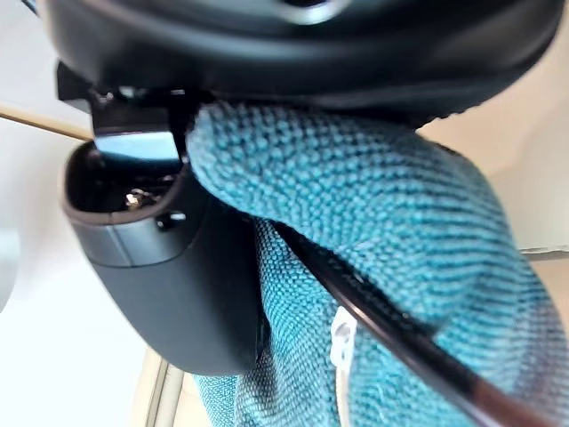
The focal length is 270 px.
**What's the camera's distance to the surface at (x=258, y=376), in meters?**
Around 0.075 m.

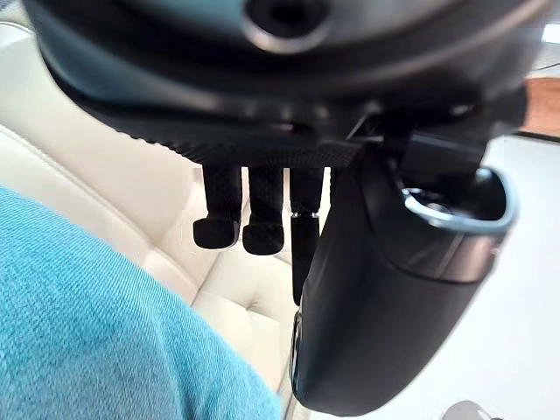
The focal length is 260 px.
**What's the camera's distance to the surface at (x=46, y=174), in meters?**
Around 0.344 m.

